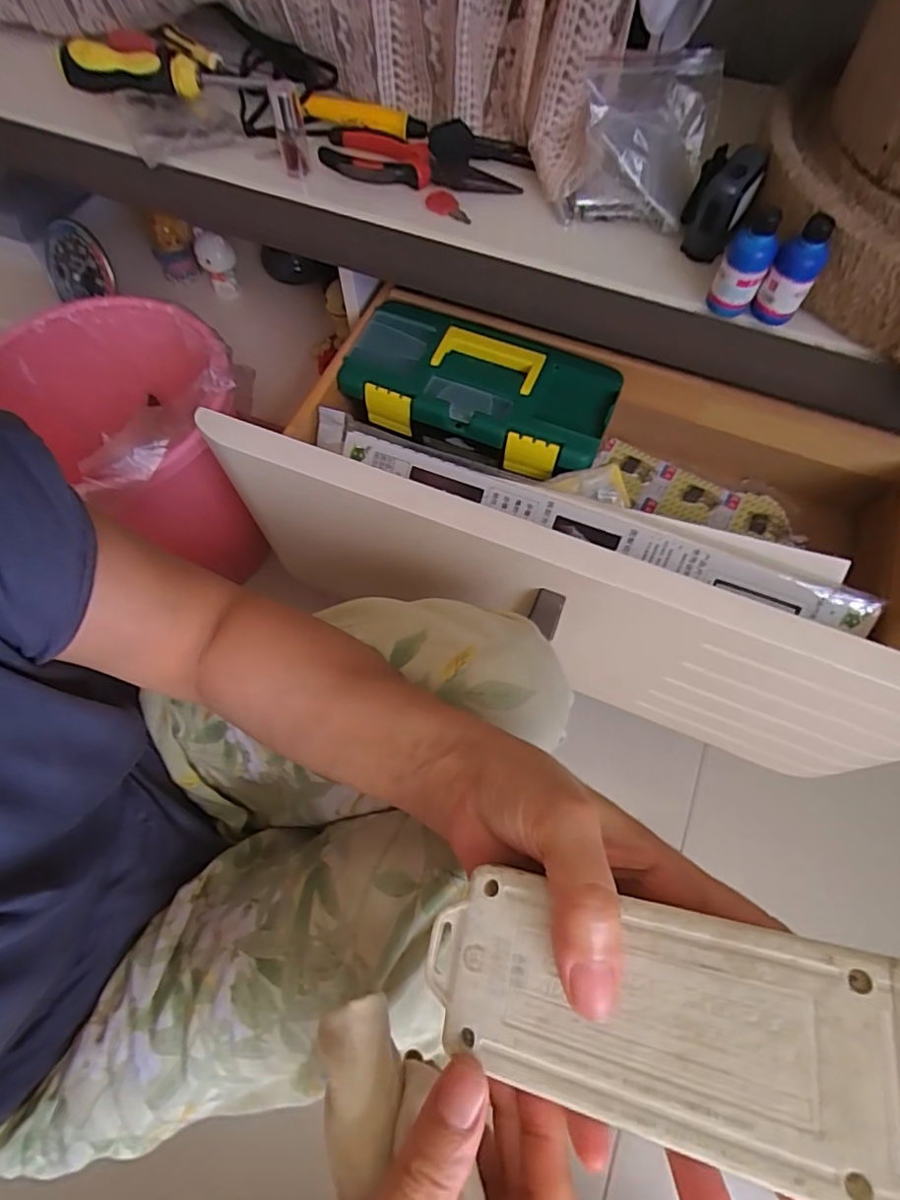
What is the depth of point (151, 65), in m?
0.438
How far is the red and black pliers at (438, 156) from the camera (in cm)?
44.4
